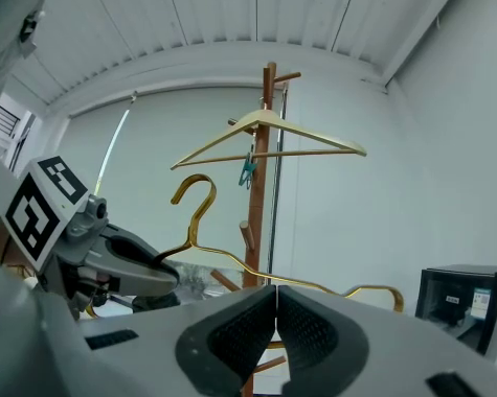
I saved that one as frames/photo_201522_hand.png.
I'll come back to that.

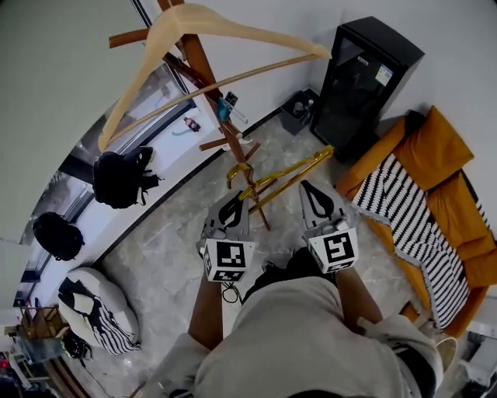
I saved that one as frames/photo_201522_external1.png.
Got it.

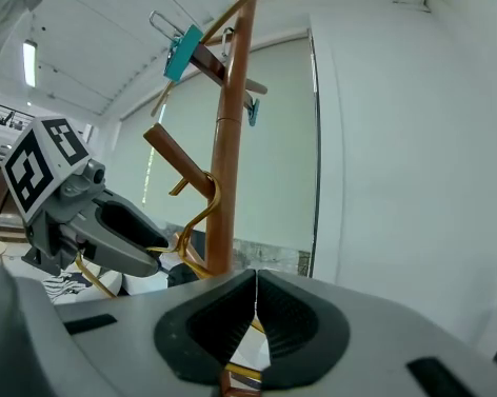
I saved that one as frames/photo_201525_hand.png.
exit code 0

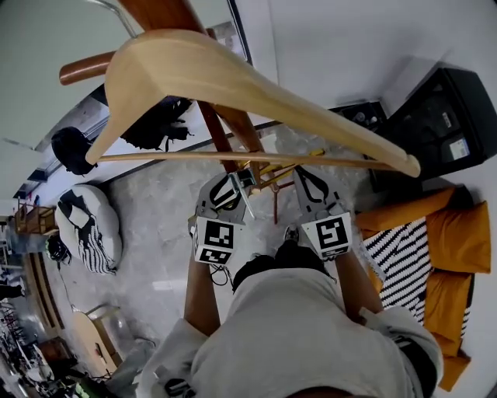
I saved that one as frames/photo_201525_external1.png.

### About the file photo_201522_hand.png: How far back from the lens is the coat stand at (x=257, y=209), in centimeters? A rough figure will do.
I'd estimate 34 cm.

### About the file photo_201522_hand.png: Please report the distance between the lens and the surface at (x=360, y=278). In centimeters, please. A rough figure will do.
74 cm from the camera.

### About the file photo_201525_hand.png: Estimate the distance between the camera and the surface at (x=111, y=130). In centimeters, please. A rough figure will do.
Its depth is about 255 cm.

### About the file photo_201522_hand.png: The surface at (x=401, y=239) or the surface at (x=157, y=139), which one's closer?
Should be the surface at (x=401, y=239).

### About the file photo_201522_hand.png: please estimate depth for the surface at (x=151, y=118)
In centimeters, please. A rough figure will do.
148 cm or so.

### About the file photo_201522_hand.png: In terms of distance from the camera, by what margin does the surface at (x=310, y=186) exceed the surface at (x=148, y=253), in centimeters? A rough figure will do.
Roughly 74 cm farther from the camera.

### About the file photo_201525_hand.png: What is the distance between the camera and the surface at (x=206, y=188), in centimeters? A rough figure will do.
Around 16 cm.

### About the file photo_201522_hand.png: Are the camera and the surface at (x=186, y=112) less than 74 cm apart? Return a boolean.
false

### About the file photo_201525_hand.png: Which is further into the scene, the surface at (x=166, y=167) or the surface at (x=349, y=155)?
It would be the surface at (x=166, y=167).

